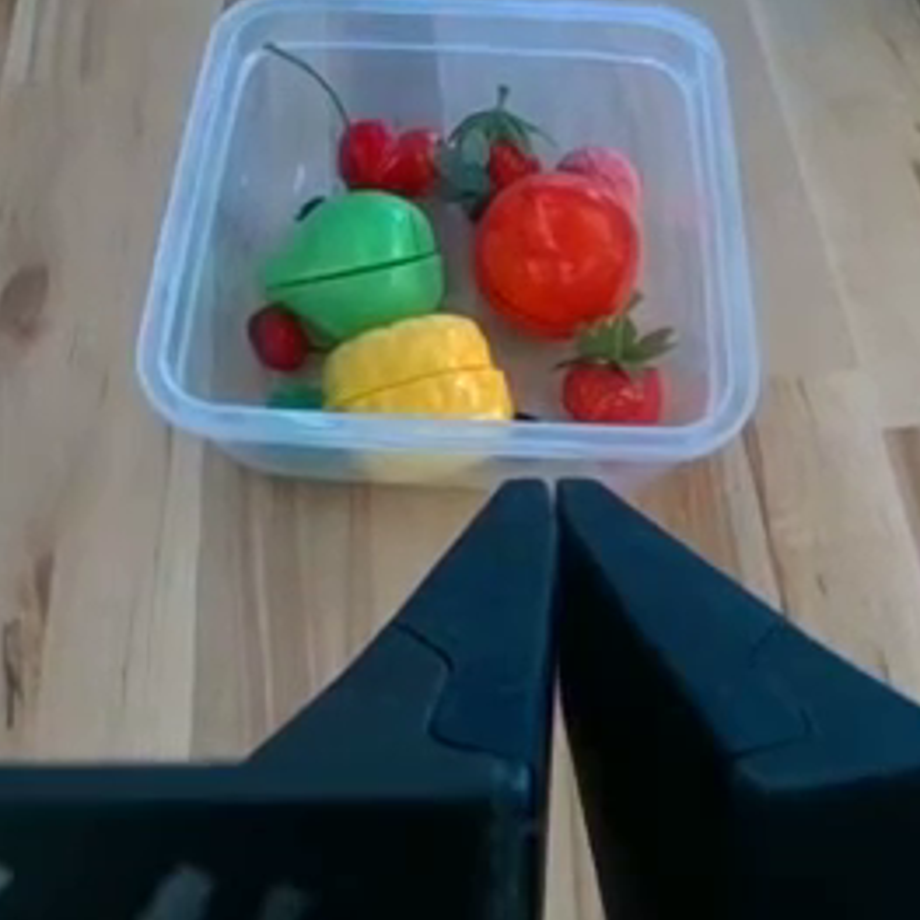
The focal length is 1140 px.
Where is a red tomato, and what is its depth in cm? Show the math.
Position in the image: (554, 239)
Opposite edges: (473, 255), (638, 255)
Size in pixels = 638 − 473 = 165 px
Physical size ≈ 5.3 cm
Depth = focal length × physical size ÷ size in pixels = 1140 × 5.3 ÷ 165 = 36.6 cm
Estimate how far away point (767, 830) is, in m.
0.053
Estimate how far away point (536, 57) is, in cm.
39.2
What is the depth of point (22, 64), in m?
0.461
